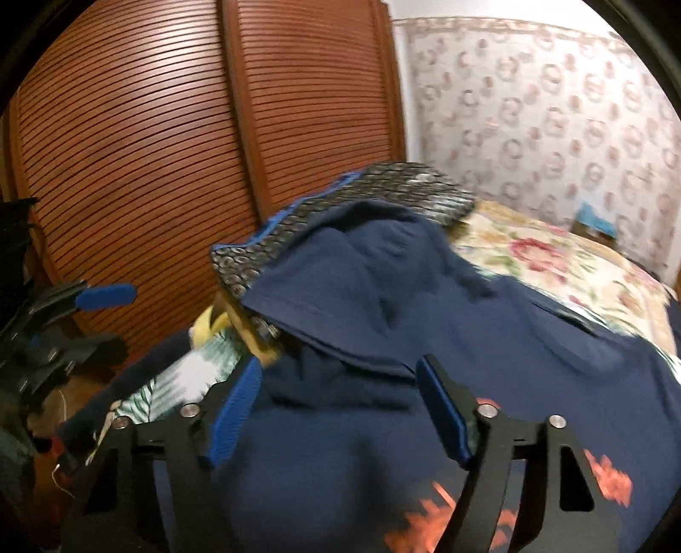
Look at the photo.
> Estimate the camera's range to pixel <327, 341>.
0.288 m
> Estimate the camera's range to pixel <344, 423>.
0.229 m
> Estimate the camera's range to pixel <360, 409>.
0.240 m
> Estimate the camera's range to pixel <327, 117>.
0.851 m
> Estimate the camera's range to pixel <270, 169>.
0.803 m
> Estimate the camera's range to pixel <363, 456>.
0.201 m
